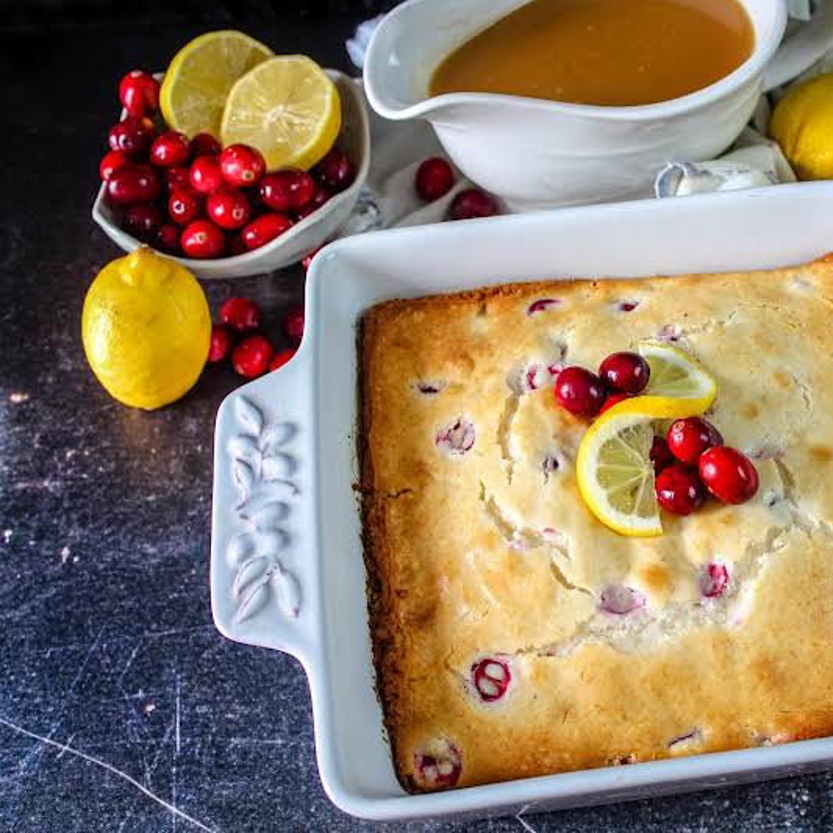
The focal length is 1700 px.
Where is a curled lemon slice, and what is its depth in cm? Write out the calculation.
Position in the image: (632, 443)
Edges: (600, 521), (680, 350)
Size in the image = √((680 - 600)² + (521 - 350)²) = 189 px
Real size ≈ 6.5 cm
Depth = focal length × real size / size in the image = 1700 × 6.5 / 189 = 58.5 cm
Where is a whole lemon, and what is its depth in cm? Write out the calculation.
Position in the image: (146, 328)
Edges: (141, 247), (152, 408)
Size in the image = √((152 - 141)² + (408 - 247)²) = 161 px
Real size ≈ 6.3 cm
Depth = focal length × real size / size in the image = 1700 × 6.3 / 161 = 66.5 cm
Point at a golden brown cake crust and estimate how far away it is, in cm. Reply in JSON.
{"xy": [552, 563], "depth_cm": 59.1}
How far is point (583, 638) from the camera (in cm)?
58.4
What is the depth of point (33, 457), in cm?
69.5
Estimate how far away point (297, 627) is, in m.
0.554
